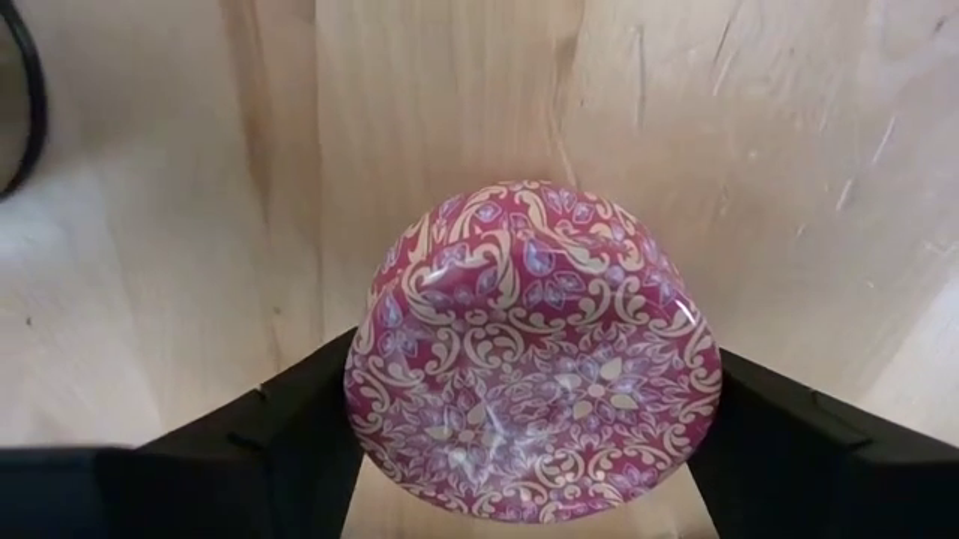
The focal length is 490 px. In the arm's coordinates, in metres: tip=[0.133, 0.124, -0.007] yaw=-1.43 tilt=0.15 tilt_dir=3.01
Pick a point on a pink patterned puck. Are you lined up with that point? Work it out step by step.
Pink patterned puck: pixel (534, 352)
Where the gripper would land: (525, 350)
Offset right in the picture ≈ -0.001 m
Offset up in the picture ≈ 0.021 m
Picture right, in the arm's axes = (cos(yaw), sin(yaw)) = (cos(-1.43), sin(-1.43)) = (0.140, -0.990)
Picture up, in the arm's axes = (-sin(yaw), cos(yaw)) = (0.990, 0.140)
Move = offset right × picture right + offset up × picture up = -0.001 × (0.140, -0.990) + 0.021 × (0.990, 0.140) = (0.021, 0.004) m
Goal = tip + move = (0.133, 0.124) + (0.021, 0.004) = (0.154, 0.128) m
Length of the move = √(0.021² + 0.004²) = 0.021 m
Lined up (within 0.02 m)? 0.021 ≥ 0.02, so no
